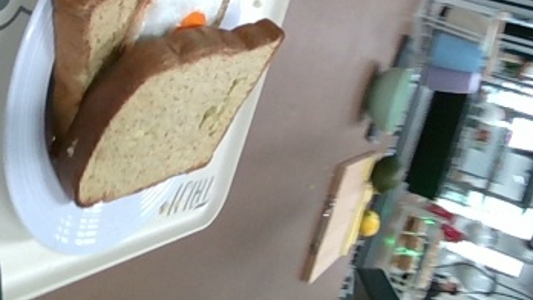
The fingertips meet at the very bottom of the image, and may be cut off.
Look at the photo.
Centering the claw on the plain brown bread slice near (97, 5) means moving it 4cm to the left and 8cm up.
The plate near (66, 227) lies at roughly 34cm from the camera.
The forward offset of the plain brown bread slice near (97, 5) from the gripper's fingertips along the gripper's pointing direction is 11cm.
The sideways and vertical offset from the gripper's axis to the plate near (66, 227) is 8cm to the left and 4cm down.
